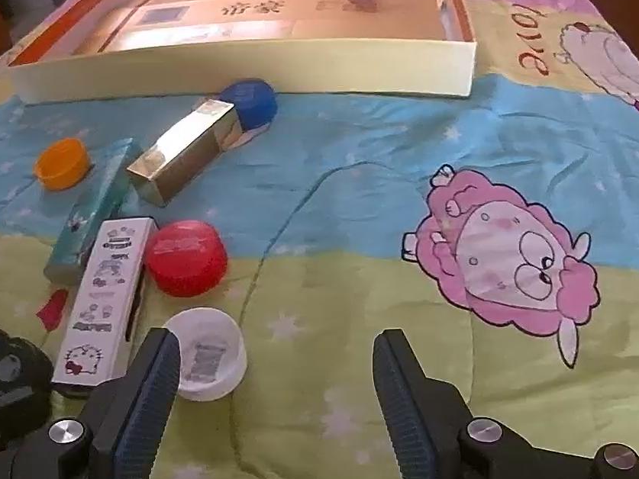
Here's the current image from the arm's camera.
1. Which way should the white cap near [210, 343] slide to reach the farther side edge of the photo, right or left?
right
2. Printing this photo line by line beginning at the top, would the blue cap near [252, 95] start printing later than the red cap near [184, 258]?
no
